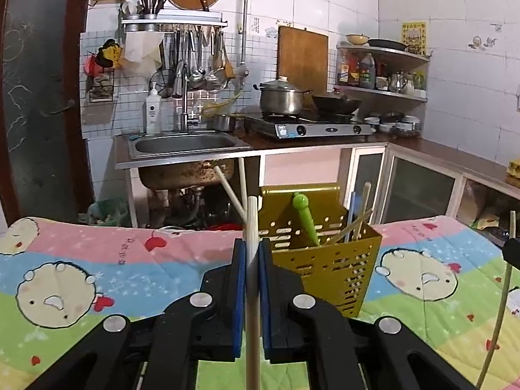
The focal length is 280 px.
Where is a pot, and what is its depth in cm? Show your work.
Position in the image: (282, 97)
Edges: (259, 104), (304, 90)
Apparent span = √((304 − 259)² + (104 − 90)²) = 47 px
Real span ≈ 24.5 cm
Distance from the camera = focal length × real span ÷ apparent span = 280 × 24.5 ÷ 47 = 146.0 cm
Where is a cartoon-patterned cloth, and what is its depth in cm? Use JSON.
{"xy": [50, 279], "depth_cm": 32.8}
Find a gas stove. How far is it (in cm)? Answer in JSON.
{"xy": [307, 125], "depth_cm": 136.2}
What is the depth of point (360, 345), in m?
0.062
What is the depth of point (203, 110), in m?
1.546
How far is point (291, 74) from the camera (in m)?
1.767
